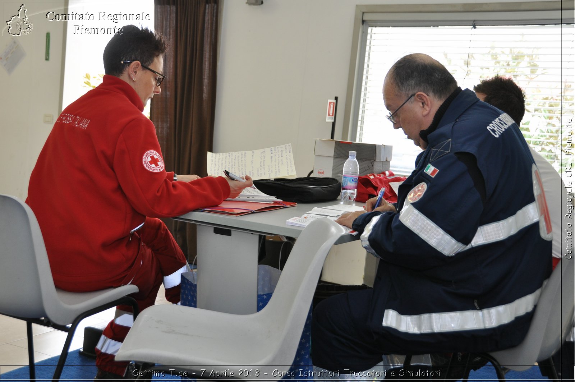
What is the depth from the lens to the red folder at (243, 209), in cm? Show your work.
Opposite edges: (211, 207), (295, 206)
Physical span across the view ≈ 29.1 cm
Span in pixels = √((295 - 211)² + (207 - 206)²) = 84 px
Focal length ≈ 480 px
Distance from the camera = focal length · physical span / span in pixels = 480 · 29.1 / 84 = 166.3 cm
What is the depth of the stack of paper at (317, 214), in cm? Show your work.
Opposite edges: (285, 222), (357, 233)
Physical span across the view ≈ 25.5 cm
Span in pixels = √((357 - 285)² + (233 - 222)²) = 73 px
Distance from the camera = focal length · physical span / span in pixels = 480 · 25.5 / 73 = 167.7 cm
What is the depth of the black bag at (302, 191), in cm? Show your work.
Opposite edges: (255, 186), (341, 186)
Physical span across the view ≈ 36.0 cm
Span in pixels = 341 - 255 = 86 px
Distance from the camera = focal length · physical span / span in pixels = 480 · 36.0 / 86 = 200.9 cm
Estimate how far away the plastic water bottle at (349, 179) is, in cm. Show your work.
Opposite edges: (353, 150), (347, 202)
Physical span across the view ≈ 24.5 cm
Span in pixels = √((353 - 347)² + (202 - 150)²) = 52 px
Distance from the camera = focal length · physical span / span in pixels = 480 · 24.5 / 52 = 226.2 cm
